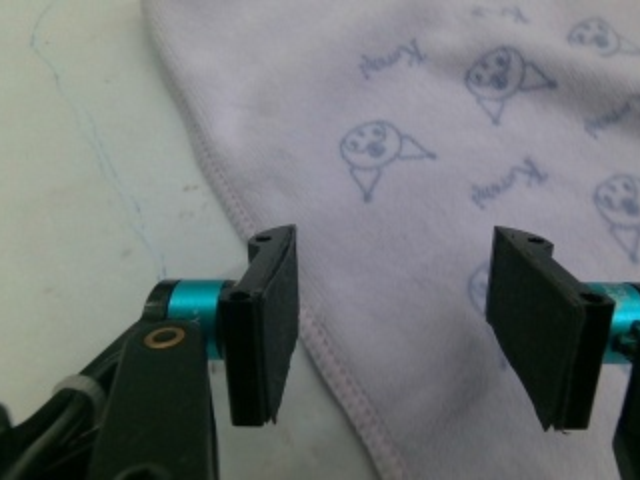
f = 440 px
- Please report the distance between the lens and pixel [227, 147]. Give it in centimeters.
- around 14.3 centimeters
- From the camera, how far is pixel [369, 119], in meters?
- around 0.147 meters
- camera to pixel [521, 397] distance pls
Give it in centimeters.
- around 10.6 centimeters
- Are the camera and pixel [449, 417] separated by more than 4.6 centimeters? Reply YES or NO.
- YES
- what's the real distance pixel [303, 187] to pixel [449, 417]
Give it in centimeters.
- around 7.7 centimeters
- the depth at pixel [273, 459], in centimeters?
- around 10.3 centimeters
